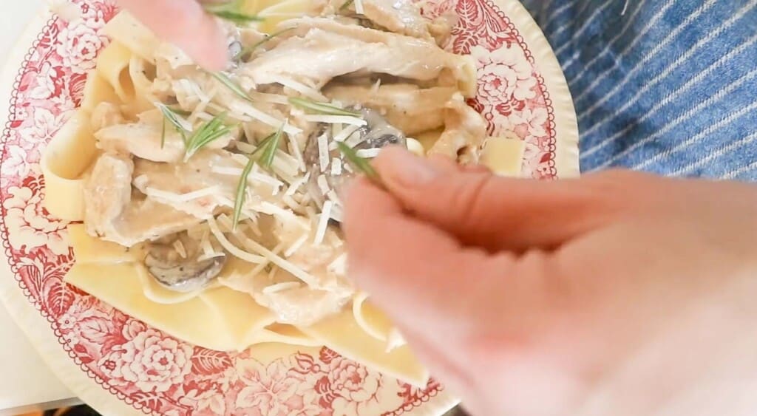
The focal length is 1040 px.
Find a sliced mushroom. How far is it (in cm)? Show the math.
Pixel: (368, 141)
Edge pixels: (308, 182), (387, 123)
Size in pixels = sqrt((387 - 308)^2 + (182 - 123)^2) = 99 px
True size: about 3.9 cm
Distance from the camera = focal length * true size / size in pixels = 1040 * 3.9 / 99 = 41.0 cm
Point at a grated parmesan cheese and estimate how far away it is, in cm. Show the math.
Pixel: (276, 258)
Edge pixels: (209, 221), (316, 285)
Size in pixels = sqrt((316 - 209)^2 + (285 - 221)^2) = 125 px
True size: about 4.9 cm
Distance from the camera = focal length * true size / size in pixels = 1040 * 4.9 / 125 = 40.8 cm
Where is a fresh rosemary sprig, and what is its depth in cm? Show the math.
Pixel: (261, 160)
Edge pixels: (233, 226), (284, 122)
Size in pixels = sqrt((284 - 233)^2 + (226 - 122)^2) = 116 px
True size: about 4.5 cm
Distance from the camera = focal length * true size / size in pixels = 1040 * 4.5 / 116 = 40.3 cm
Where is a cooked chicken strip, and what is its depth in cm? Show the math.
Pixel: (356, 57)
Edge pixels: (243, 66), (474, 68)
Size in pixels = sqrt((474 - 243)^2 + (68 - 66)^2) = 231 px
True size: about 9.3 cm
Distance from the camera = focal length * true size / size in pixels = 1040 * 9.3 / 231 = 41.9 cm
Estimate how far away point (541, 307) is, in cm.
23.5
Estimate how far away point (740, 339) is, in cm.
23.3
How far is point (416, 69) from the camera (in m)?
0.427
